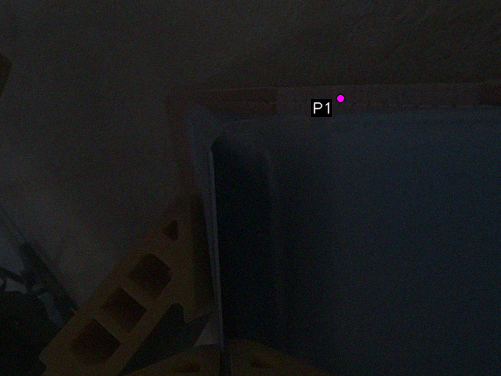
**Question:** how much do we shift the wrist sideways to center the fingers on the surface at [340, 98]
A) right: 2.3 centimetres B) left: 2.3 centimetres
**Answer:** A

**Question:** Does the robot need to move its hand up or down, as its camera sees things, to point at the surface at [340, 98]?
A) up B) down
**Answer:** A

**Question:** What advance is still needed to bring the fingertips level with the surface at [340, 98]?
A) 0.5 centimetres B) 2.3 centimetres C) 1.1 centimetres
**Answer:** B

